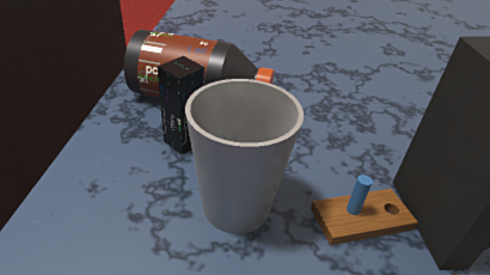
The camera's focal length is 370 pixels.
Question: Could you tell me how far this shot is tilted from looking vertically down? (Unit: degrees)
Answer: 51

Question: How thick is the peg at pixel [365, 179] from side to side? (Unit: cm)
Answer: 1.0

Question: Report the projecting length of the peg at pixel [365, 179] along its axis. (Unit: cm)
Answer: 3.2

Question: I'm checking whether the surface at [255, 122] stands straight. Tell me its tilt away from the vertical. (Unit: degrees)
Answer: 7

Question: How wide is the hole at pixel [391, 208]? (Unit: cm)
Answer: 1.1

